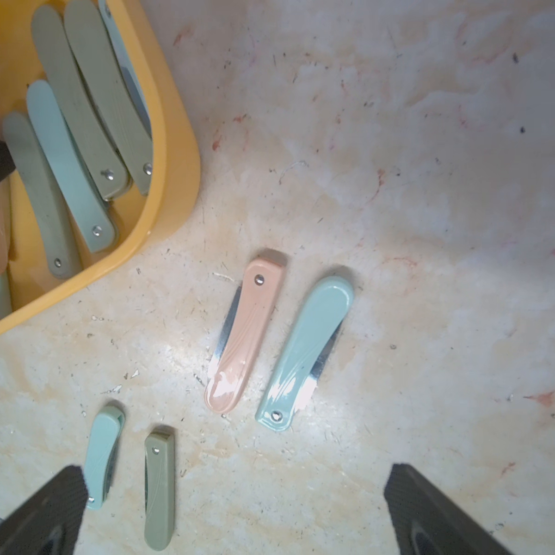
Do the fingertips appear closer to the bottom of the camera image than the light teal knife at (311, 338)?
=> Yes
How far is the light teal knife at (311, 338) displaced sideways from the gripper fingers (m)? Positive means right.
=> +0.04
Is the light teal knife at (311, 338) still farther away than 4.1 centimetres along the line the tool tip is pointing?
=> Yes
